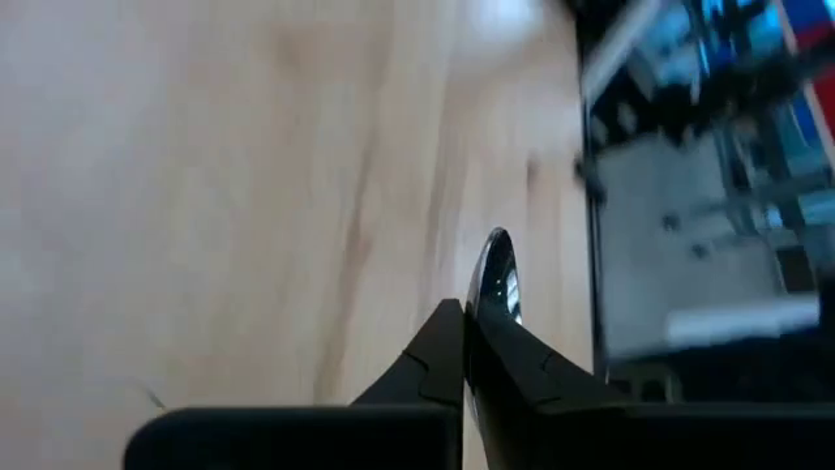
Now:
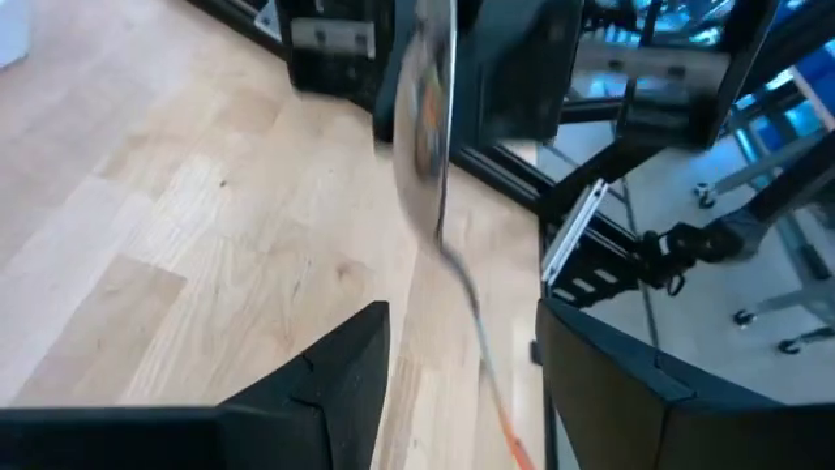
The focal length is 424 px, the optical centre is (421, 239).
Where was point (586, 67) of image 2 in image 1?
moved
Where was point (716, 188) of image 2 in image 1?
hidden
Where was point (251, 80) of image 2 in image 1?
out of view
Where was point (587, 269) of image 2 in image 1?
[609, 108]
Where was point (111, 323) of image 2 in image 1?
out of view
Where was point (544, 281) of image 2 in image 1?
[583, 96]
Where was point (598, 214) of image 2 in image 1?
[632, 40]
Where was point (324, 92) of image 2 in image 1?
moved
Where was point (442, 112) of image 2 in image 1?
moved
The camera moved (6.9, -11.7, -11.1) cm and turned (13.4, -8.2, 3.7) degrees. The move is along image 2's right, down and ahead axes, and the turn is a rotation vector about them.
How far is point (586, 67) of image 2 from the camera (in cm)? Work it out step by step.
Match in image 1: it moved, so can't triangulate
Estimated depth ≈ 15.2 cm
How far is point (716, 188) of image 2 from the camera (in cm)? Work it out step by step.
Match in image 1: hidden, so can't triangulate
Estimated depth ≈ 367.9 cm
